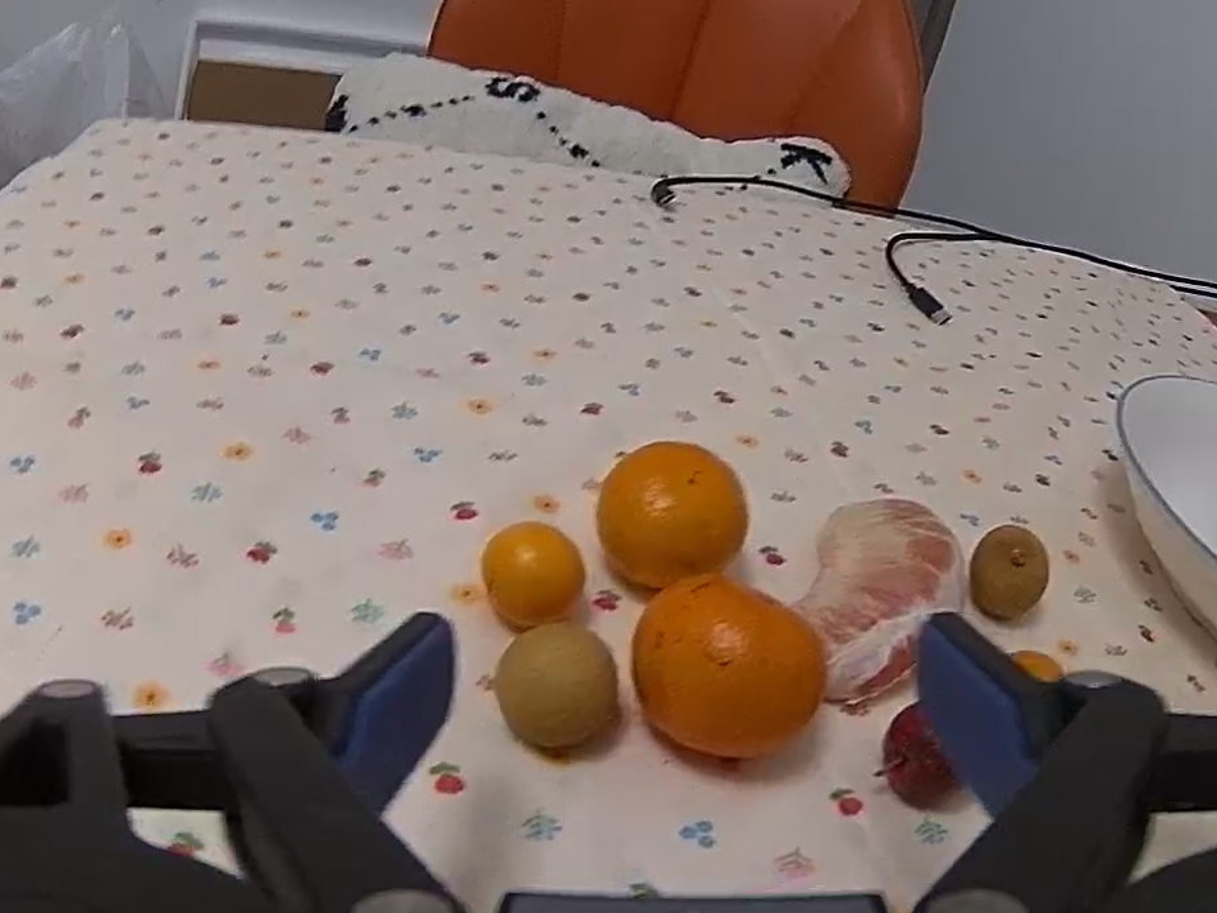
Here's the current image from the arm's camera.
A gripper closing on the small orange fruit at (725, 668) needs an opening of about 4.2 centimetres.
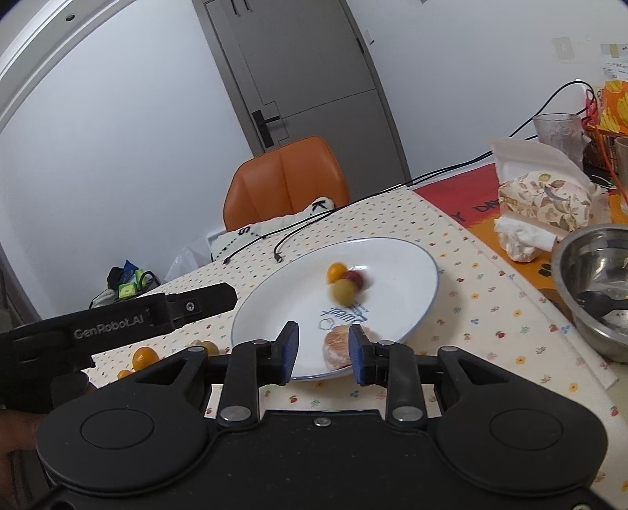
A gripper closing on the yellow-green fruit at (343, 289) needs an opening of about 2.6 centimetres.
